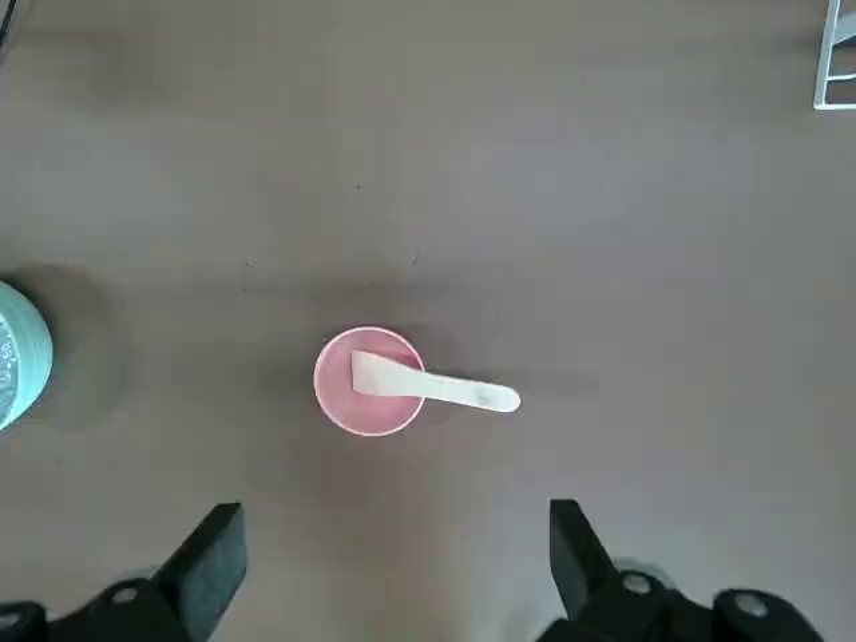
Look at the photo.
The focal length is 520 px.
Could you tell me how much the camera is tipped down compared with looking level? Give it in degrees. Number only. 79
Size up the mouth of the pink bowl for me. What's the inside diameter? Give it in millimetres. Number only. 106
